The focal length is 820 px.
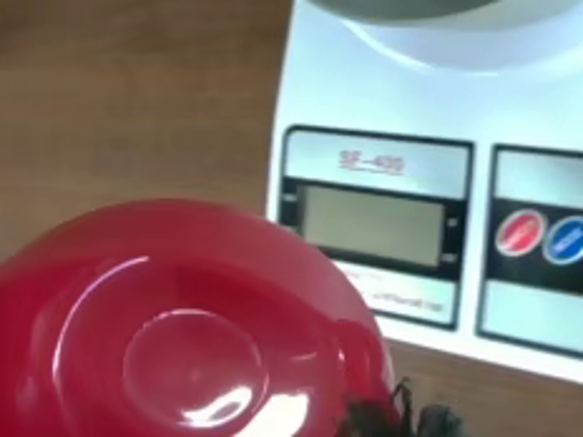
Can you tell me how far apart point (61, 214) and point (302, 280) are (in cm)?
27.4

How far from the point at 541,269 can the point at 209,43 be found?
0.544 ft

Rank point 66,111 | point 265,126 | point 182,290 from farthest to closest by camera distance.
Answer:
1. point 66,111
2. point 265,126
3. point 182,290

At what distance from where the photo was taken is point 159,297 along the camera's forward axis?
11.5 centimetres

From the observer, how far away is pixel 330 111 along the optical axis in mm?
261

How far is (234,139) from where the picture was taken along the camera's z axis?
31.2 centimetres

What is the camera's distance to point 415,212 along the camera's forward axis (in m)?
0.245

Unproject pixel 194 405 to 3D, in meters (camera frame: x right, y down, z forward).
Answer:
(-0.013, 0.026, 0.118)

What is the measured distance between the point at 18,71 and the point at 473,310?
0.253 meters

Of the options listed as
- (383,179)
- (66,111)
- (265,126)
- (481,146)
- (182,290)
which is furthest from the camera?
(66,111)

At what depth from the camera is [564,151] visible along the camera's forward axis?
21.6 centimetres

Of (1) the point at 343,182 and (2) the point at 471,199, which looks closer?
(2) the point at 471,199

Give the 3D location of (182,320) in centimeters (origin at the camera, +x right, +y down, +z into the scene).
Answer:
(-1.4, 1.4, 11.5)

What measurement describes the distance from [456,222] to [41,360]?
0.146 meters

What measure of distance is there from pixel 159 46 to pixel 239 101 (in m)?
0.051

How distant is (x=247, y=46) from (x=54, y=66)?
0.109 meters

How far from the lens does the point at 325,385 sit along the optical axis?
113 millimetres

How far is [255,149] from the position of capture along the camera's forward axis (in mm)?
307

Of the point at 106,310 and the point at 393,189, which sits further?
the point at 393,189

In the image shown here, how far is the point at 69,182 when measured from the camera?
1.196 feet

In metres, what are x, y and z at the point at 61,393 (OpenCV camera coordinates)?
(-0.030, 0.023, 0.118)

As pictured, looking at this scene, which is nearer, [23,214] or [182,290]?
[182,290]

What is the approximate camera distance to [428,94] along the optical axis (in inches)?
9.43
